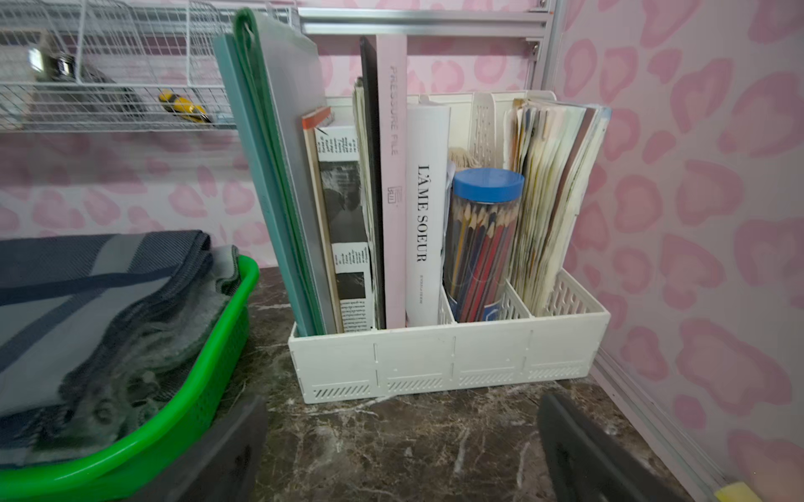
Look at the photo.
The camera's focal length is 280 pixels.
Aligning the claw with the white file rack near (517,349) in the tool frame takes 12.5 cm right and 13.3 cm down.
